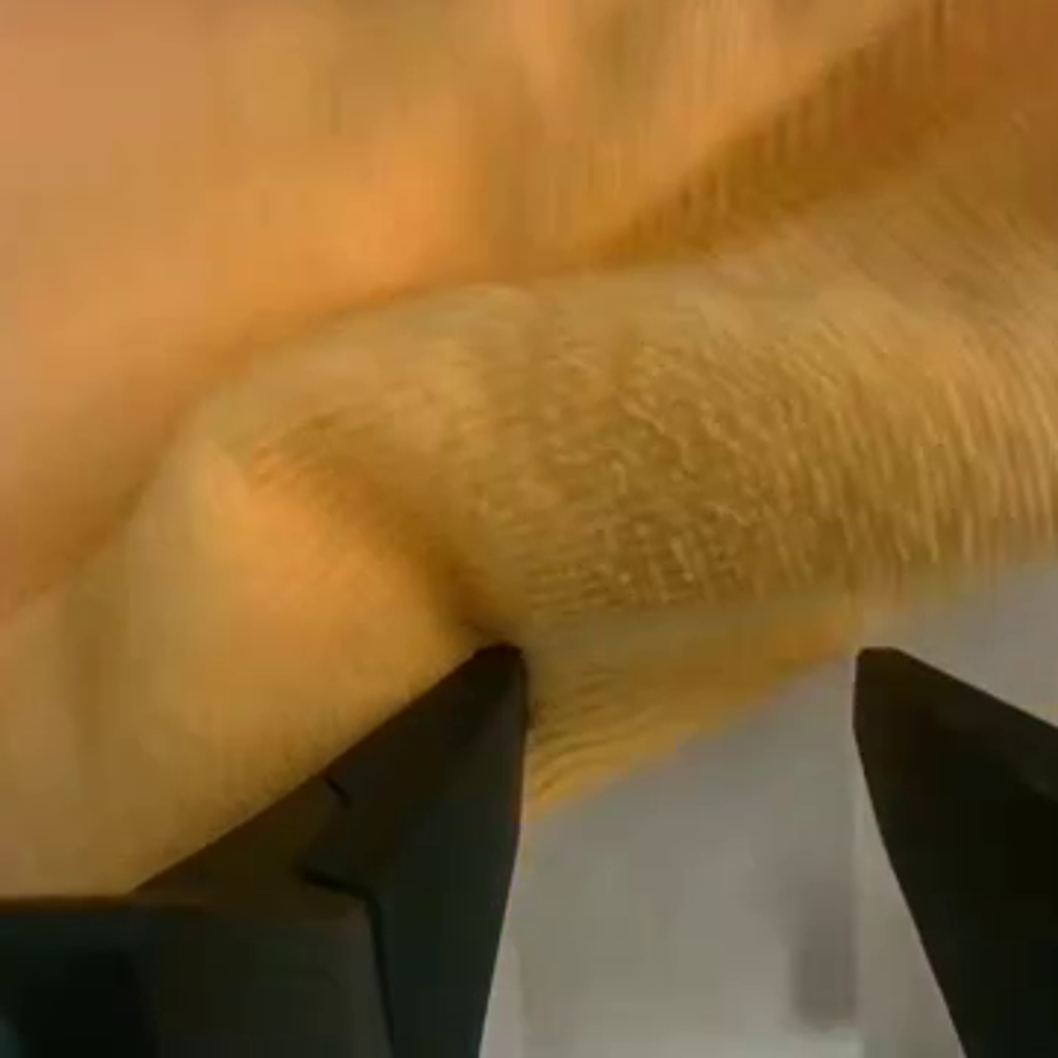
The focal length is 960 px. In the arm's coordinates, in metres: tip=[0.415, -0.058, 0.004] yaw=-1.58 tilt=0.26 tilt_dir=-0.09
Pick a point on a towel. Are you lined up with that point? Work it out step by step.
Towel: at (298, 342)
Going straight down, the gripper lands at: (716, 687)
Offset right in the picture ≈ -0.046 m
Offset up in the picture ≈ 0.040 m
Picture right, in the arm's axes = (cos(yaw), sin(yaw)) = (cos(-1.58), sin(-1.58)) = (-0.009, -1.000)
Picture up, in the arm's axes = (-sin(yaw), cos(yaw)) = (1.000, -0.009)
Move = offset right × picture right + offset up × picture up = -0.046 × (-0.009, -1.000) + 0.040 × (1.000, -0.009) = (0.040, 0.046) m
Target = tip + move = (0.415, -0.058) + (0.040, 0.046) = (0.455, -0.012) m
Distance to move = √(0.040² + 0.046²) = 0.061 m
Lined up (within 0.02 m)? 0.061 ≥ 0.02, so no
